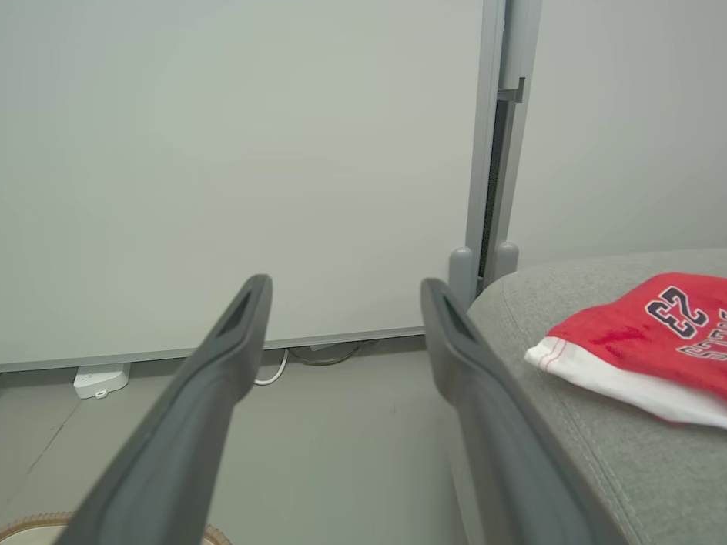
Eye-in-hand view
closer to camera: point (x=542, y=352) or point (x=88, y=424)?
point (x=542, y=352)

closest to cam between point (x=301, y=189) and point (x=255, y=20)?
point (x=255, y=20)

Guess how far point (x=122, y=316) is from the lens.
65.3 centimeters

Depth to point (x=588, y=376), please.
23.7 centimeters

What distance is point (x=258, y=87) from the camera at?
49.4 centimeters

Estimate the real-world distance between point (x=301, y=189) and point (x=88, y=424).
57.7 centimeters

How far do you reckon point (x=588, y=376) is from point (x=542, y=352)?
3.2 centimeters

